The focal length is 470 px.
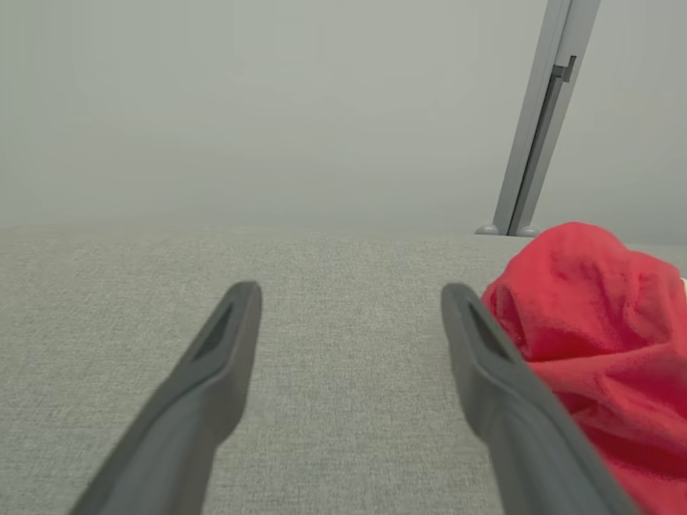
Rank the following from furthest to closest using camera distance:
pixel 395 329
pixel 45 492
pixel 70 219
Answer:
pixel 70 219
pixel 395 329
pixel 45 492

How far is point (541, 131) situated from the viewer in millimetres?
684

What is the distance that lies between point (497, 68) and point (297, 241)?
0.407 meters

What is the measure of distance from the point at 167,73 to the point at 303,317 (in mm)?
489

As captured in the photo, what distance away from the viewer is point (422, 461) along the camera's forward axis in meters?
0.222

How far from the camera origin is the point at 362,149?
2.272 feet

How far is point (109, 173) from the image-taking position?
2.368 feet

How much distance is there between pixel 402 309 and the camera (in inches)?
12.79

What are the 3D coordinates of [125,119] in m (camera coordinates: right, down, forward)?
(-0.307, -0.194, 0.679)

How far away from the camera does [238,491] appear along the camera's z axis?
0.207 metres

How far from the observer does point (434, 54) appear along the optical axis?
62.5 cm

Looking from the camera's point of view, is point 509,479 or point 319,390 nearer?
point 509,479

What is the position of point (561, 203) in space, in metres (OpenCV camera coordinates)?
(0.345, -0.084, 0.730)

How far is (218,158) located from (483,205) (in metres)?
0.409

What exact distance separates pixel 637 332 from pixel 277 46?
57.4cm

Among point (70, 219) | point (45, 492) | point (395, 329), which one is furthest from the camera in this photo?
point (70, 219)

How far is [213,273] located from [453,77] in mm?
453

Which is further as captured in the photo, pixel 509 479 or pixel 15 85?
pixel 15 85

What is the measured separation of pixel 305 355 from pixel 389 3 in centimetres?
50.1

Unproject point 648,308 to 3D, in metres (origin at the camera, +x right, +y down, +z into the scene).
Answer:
(0.128, 0.022, 0.190)

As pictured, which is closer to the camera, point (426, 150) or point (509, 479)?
point (509, 479)

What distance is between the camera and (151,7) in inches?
23.87

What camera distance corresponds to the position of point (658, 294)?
0.191 meters
